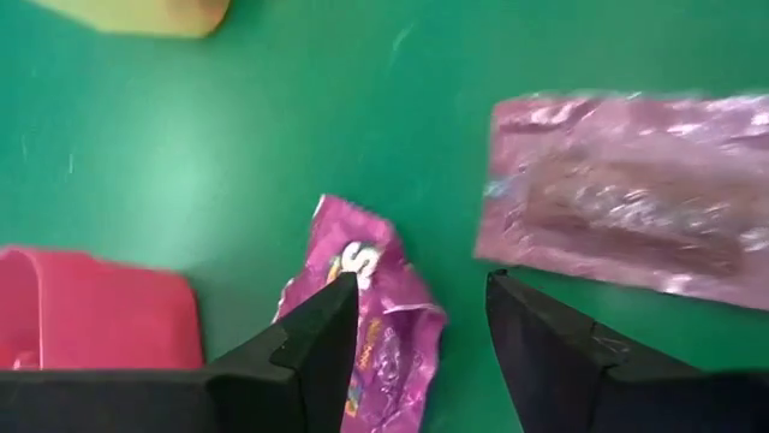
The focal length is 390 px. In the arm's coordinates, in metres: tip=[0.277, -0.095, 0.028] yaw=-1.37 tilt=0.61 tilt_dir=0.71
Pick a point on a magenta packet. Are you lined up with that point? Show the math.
Magenta packet: pixel (626, 200)
Where the gripper would land if lowered vertically: (447, 288)
Error right in the picture ≈ 0.059 m
Error up in the picture ≈ 0.027 m
Picture right, in the arm's axes = (cos(yaw), sin(yaw)) = (cos(-1.37), sin(-1.37)) = (0.199, -0.980)
Picture up, in the arm's axes = (-sin(yaw), cos(yaw)) = (0.980, 0.199)
Move = error right × picture right + error up × picture up = 0.059 × (0.199, -0.980) + 0.027 × (0.980, 0.199) = (0.038, -0.052) m
Target = tip + move = (0.277, -0.095) + (0.038, -0.052) = (0.315, -0.147) m
Distance to move = √(0.038² + (-0.052)²) = 0.064 m
Lined up (within 0.02 m)? 0.064 ≥ 0.02, so no
